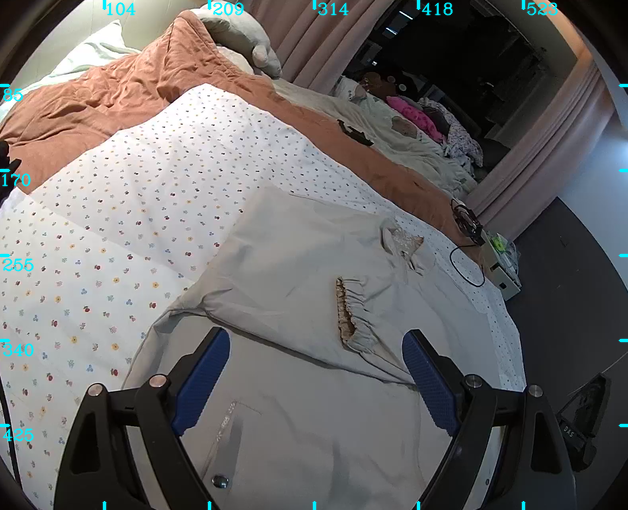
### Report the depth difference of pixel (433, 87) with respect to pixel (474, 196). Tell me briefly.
10.1 inches more distance.

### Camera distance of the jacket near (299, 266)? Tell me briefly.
It's about 13.3 inches away.

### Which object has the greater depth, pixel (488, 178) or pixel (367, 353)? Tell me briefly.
It's pixel (488, 178).

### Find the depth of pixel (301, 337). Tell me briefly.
Somewhere near 10.2 inches.

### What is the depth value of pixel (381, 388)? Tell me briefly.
10.9 inches, roughly.

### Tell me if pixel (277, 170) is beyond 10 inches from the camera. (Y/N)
Y.

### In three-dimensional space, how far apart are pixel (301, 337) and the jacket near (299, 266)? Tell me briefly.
Roughly 4.3 inches in a straight line.

